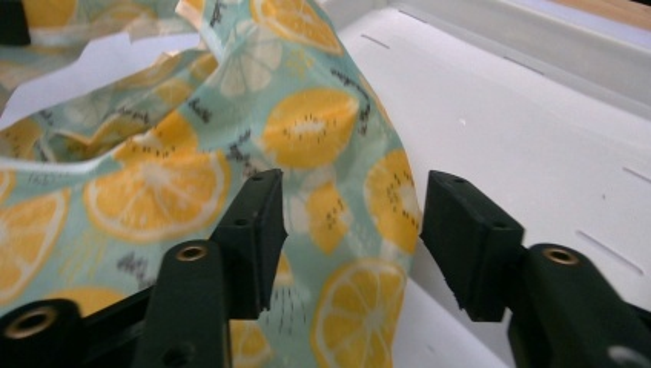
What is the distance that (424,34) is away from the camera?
31.1 centimetres

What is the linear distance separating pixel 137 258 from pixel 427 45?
0.285m

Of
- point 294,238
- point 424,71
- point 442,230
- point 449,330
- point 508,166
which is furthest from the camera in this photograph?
point 424,71

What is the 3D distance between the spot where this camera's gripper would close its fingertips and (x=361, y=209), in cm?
3.8

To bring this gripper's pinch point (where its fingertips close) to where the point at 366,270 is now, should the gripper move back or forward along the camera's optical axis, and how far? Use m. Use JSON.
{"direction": "forward", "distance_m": 0.025}

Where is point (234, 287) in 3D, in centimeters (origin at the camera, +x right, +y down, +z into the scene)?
(-2.1, 2.4, 7.6)

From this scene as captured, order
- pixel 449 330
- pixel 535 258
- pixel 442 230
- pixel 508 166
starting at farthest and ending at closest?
pixel 508 166
pixel 449 330
pixel 442 230
pixel 535 258

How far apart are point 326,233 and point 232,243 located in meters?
0.071

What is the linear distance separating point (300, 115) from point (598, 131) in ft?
0.723

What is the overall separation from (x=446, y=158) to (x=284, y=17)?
0.142m

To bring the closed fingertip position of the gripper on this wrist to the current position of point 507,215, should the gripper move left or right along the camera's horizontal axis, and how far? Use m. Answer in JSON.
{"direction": "right", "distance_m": 0.033}

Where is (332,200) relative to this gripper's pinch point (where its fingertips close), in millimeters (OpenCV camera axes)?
(-5, 1, 37)

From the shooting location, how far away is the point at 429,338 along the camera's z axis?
0.172 metres

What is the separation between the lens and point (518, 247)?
0.073 meters

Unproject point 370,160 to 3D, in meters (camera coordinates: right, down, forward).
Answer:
(0.022, -0.011, 0.160)

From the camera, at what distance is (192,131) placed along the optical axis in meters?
0.163

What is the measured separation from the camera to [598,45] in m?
0.240

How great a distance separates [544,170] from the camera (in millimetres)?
219

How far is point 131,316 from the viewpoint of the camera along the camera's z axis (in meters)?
0.067

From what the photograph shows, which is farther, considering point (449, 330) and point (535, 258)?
point (449, 330)

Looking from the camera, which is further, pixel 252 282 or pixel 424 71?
pixel 424 71

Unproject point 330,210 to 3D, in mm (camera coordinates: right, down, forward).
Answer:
(3, 12, 147)

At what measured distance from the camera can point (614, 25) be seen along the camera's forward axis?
0.300m

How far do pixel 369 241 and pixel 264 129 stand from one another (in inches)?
2.67

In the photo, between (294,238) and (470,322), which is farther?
(470,322)

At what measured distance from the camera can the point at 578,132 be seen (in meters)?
0.234

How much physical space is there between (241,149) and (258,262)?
0.086 meters
